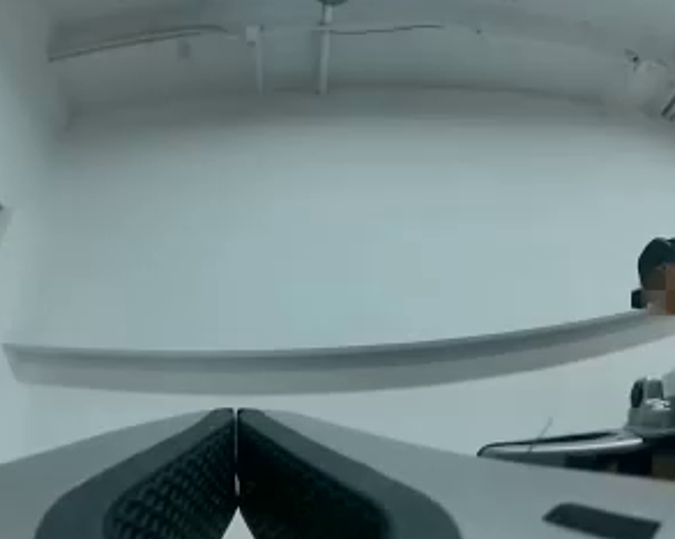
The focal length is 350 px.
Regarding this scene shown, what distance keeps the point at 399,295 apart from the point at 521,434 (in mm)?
819

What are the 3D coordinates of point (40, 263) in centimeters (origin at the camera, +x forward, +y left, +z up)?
(130.2, 144.2, 0.5)

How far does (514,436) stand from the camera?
145.7cm

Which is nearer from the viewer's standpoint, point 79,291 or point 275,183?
point 79,291

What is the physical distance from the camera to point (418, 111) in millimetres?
2109

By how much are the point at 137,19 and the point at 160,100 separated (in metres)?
0.547

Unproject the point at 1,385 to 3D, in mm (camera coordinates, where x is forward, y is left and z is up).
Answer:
(1066, 1467, -585)

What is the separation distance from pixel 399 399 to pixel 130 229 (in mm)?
1465

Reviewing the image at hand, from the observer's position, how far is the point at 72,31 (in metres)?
1.471

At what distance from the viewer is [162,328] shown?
1.293m

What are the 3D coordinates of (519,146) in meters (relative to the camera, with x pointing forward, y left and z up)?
(2.096, -1.158, 0.731)

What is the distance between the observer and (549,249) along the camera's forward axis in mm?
1755

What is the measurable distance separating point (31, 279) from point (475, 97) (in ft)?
9.567

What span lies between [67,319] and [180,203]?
78.2 cm

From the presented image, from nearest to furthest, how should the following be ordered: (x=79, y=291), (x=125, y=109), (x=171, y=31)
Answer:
(x=79, y=291) < (x=171, y=31) < (x=125, y=109)

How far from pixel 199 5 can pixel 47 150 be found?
1308 mm

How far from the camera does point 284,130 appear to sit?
1894 millimetres

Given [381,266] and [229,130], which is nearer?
[381,266]

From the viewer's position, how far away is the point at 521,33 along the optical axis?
1.954m

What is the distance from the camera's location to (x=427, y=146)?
6.477ft

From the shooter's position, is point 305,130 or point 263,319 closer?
point 263,319

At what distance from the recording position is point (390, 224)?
66.26 inches

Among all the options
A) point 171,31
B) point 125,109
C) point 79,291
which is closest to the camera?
point 79,291
